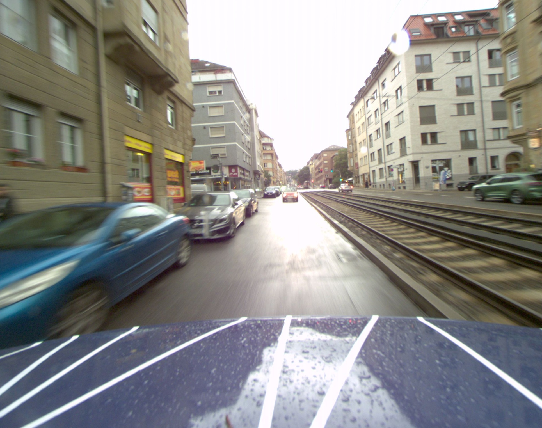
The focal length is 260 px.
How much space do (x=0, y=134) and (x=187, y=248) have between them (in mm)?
5453

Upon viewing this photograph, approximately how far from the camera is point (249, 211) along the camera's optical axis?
13.0m

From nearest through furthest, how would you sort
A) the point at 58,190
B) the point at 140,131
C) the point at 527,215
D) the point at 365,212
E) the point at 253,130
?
the point at 58,190
the point at 527,215
the point at 140,131
the point at 365,212
the point at 253,130

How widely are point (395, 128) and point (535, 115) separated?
2194 centimetres

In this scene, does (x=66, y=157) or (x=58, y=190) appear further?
(x=66, y=157)

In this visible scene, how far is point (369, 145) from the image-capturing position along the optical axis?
4828 centimetres

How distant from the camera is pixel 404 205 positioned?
1505 centimetres

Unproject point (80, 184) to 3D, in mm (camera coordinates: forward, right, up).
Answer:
(8726, -6126, 1009)

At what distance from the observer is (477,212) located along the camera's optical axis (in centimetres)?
987

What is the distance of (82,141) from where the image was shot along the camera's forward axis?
349 inches

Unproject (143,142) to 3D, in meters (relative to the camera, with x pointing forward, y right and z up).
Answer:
(12.31, -5.99, 3.42)

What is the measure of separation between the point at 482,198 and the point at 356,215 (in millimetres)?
8543

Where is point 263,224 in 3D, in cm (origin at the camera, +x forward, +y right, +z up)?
(1152, -26, -41)

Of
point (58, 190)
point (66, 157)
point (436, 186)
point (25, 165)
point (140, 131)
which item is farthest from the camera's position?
point (436, 186)

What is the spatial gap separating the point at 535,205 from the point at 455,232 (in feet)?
33.3

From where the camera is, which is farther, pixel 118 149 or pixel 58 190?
pixel 118 149

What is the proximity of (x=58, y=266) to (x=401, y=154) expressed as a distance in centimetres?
3912

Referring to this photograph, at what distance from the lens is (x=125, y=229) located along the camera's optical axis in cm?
392

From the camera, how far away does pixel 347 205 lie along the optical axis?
1779 centimetres

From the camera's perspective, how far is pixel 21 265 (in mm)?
2813

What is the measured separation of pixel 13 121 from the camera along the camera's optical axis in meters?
6.93

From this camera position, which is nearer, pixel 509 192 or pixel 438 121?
pixel 509 192

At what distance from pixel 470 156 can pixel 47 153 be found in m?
39.9
